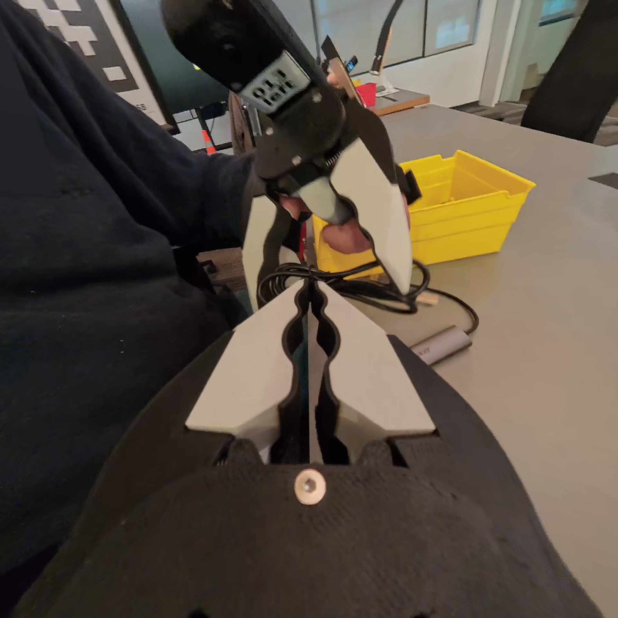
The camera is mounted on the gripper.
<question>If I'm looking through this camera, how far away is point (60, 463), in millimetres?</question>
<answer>It's roughly 168 mm from the lens.</answer>
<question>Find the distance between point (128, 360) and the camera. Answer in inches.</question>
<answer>About 8.4 in.</answer>
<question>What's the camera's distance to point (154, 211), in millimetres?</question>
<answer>I'd say 337 mm.</answer>
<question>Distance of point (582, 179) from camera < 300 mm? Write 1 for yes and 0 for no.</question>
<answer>0</answer>
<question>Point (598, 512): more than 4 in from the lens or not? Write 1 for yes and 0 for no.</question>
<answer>1</answer>
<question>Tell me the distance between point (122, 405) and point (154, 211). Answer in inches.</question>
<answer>Roughly 9.8 in in a straight line.</answer>
